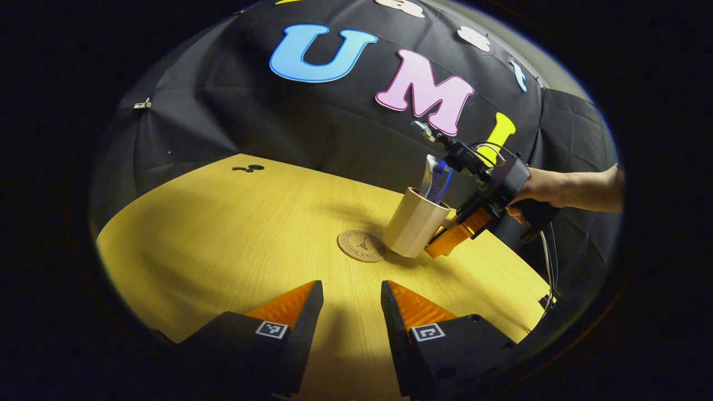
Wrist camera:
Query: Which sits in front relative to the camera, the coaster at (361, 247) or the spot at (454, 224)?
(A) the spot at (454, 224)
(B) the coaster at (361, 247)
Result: A
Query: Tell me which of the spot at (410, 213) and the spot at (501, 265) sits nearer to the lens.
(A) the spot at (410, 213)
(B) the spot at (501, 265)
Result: A
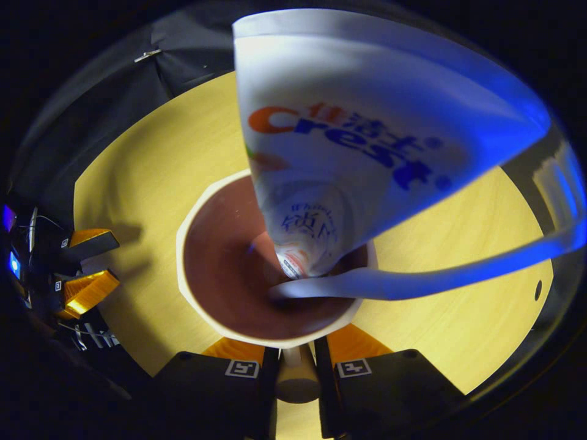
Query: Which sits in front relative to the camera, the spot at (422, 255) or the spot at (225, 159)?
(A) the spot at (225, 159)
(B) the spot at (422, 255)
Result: B
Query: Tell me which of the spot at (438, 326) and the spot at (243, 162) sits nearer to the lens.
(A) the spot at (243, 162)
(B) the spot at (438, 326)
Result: B
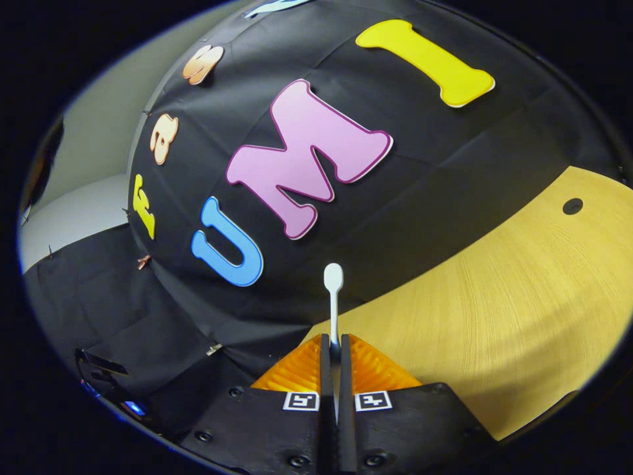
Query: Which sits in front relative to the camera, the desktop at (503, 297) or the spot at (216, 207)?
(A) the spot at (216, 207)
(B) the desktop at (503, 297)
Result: B
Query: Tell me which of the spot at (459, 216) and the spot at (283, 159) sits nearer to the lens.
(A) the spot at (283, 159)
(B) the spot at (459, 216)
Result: B
